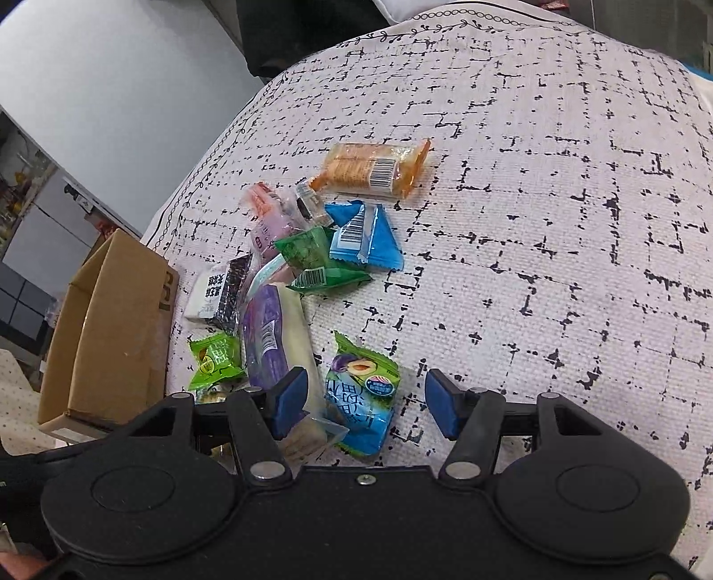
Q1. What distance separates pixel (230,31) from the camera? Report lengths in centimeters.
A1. 103.5 cm, roughly.

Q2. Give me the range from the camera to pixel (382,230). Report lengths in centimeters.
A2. About 19.8 cm from the camera.

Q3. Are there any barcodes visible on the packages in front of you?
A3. Yes, several of the packages show barcodes.

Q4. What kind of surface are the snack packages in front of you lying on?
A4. A white cloth with black broken-line markings

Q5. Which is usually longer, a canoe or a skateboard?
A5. A canoe is usually longer than a skateboard.

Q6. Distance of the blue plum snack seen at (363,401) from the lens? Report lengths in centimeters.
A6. Its depth is about 14.7 cm.

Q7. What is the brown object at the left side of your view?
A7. An open cardboard box

